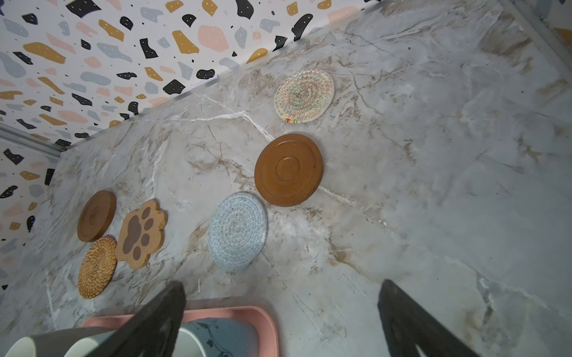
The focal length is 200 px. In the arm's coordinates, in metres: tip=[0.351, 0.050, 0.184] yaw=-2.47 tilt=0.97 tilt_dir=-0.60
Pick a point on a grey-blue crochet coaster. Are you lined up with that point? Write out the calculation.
Grey-blue crochet coaster: at (239, 222)
Spot straight below the gripper: (335, 282)
Gap right in the picture ≈ -0.134 m
Gap up in the picture ≈ 0.077 m
Picture right, in the arm's axes = (cos(yaw), sin(yaw)) = (cos(-2.47), sin(-2.47)) = (-0.783, -0.622)
Picture up, in the arm's axes = (-sin(yaw), cos(yaw)) = (0.622, -0.783)
Move = gap right × picture right + gap up × picture up = -0.134 × (-0.783, -0.622) + 0.077 × (0.622, -0.783) = (0.153, 0.023) m
Goal = tip + move = (0.351, 0.050) + (0.153, 0.023) = (0.504, 0.073) m
Distance to move = √(0.153² + 0.023²) = 0.155 m
Lined up (within 0.02 m)? 0.155 ≥ 0.02, so no
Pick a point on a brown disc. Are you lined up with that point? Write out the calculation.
Brown disc: at (289, 170)
Spot straight below the gripper: (335, 282)
Gap right in the picture ≈ -0.051 m
Gap up in the picture ≈ 0.144 m
Picture right, in the arm's axes = (cos(yaw), sin(yaw)) = (cos(-2.47), sin(-2.47)) = (-0.783, -0.622)
Picture up, in the arm's axes = (-sin(yaw), cos(yaw)) = (0.622, -0.783)
Move = gap right × picture right + gap up × picture up = -0.051 × (-0.783, -0.622) + 0.144 × (0.622, -0.783) = (0.130, -0.081) m
Goal = tip + move = (0.351, 0.050) + (0.130, -0.081) = (0.481, -0.031) m
Distance to move = √(0.130² + (-0.081)²) = 0.153 m
Lined up (within 0.02 m)? 0.153 ≥ 0.02, so no
